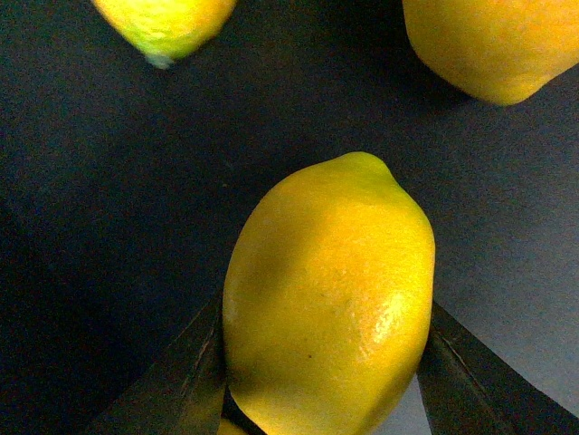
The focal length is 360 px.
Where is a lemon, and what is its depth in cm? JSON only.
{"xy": [330, 290], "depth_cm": 7.0}
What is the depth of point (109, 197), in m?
0.202
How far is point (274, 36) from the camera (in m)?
0.163
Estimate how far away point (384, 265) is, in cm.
7.2
